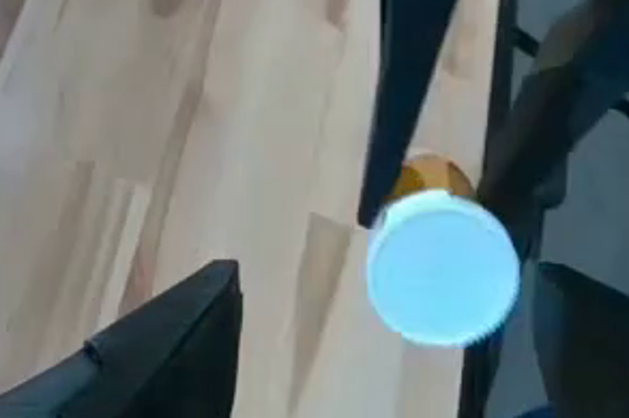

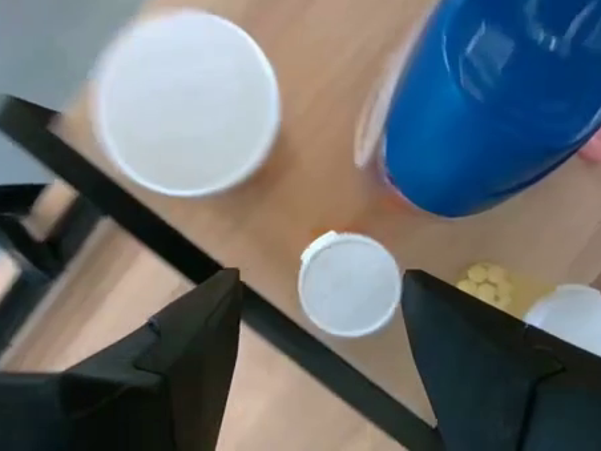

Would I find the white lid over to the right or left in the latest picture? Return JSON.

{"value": "left"}

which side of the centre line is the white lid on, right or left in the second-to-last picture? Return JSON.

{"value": "right"}

